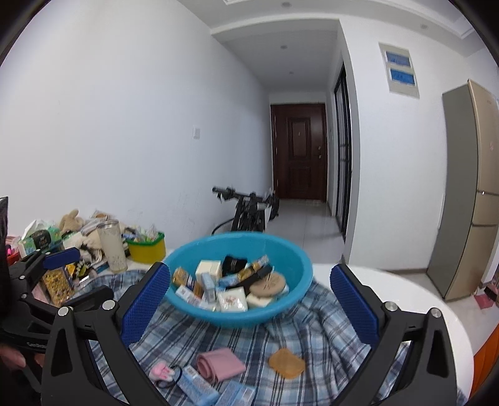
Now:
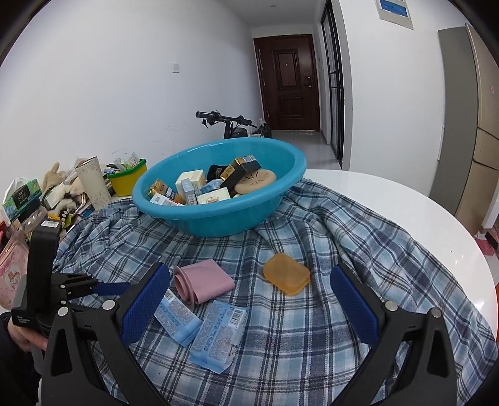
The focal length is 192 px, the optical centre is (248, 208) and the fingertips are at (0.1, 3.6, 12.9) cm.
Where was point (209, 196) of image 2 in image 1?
[228, 294]
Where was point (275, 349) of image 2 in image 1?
out of view
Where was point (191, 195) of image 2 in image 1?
[212, 291]
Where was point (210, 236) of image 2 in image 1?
[225, 327]
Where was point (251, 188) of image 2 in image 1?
[264, 292]
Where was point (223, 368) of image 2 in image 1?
out of view
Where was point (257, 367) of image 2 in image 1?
out of view
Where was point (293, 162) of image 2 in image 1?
[302, 272]
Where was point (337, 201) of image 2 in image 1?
[334, 304]
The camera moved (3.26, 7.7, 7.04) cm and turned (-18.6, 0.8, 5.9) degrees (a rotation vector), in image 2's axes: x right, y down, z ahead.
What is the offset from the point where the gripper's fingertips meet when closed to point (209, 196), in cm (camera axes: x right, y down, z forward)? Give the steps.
Match in image 1: (228, 294)
Lens distortion: too large to triangulate
Depth by eye ~ 33.5 cm
Right of the camera = (x - centre x) * depth / focal length = (209 - 248) * 33.5 / 192 = -6.8 cm
Down from the camera = (y - centre y) * depth / focal length = (196 - 208) * 33.5 / 192 = -2.1 cm
Offset = (right, down, depth) - fingertips = (-6.8, -2.1, 33.5) - (0.1, 3.6, 12.9) = (-6.9, -5.7, 20.6) cm
Would closing now pinch that exact spot? no
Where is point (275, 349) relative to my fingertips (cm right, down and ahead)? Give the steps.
Match in image 1: out of view, so can't triangulate
Depth by eye ~ 16.5 cm
Right of the camera ~ 2.9 cm
Down from the camera ~ 15.1 cm
Offset = (right, down, depth) - fingertips = (2.9, 15.1, 16.5) - (0.1, 3.6, 12.9) = (2.8, 11.5, 3.6) cm
Would closing now pinch that exact spot? no
